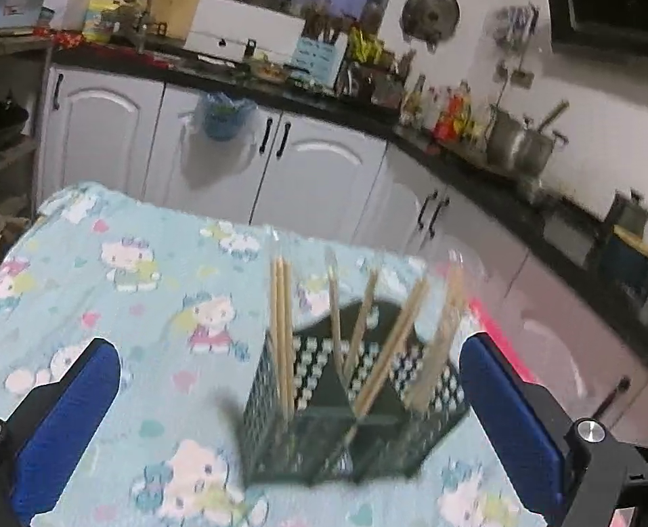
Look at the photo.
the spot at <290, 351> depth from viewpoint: 320 millimetres.
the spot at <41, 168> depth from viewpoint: 1223 millimetres.
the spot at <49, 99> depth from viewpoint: 1116 millimetres.
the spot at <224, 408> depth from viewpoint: 385 millimetres.
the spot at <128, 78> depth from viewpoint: 1167 millimetres.
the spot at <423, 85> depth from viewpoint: 1871 millimetres.
